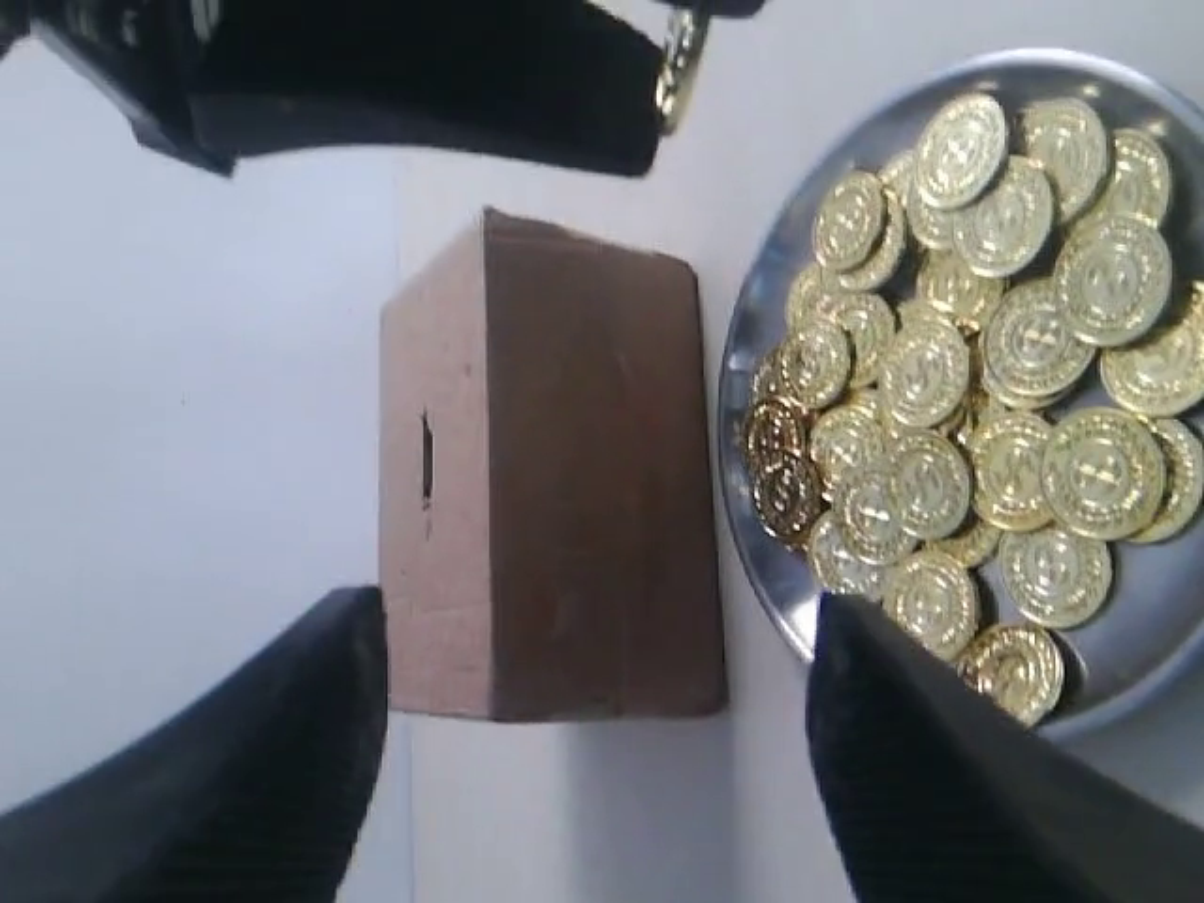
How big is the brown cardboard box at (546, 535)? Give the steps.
Real size ≈ 19.6 cm
Edge pixels: (525, 220), (559, 719)
Size in pixels = √((559 − 525)² + (719 − 220)²) = 500 px
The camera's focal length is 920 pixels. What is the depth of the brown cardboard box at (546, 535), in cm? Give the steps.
Distance from the camera = focal length × real size / size in pixels = 920 × 19.6 / 500 = 36.1 cm
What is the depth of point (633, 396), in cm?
39.1
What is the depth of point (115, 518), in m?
0.64
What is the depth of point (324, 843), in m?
0.10
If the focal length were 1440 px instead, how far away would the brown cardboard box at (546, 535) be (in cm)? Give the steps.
Distance from the camera = focal length × real size / size in pixels = 1440 × 19.6 / 500 = 56.4 cm
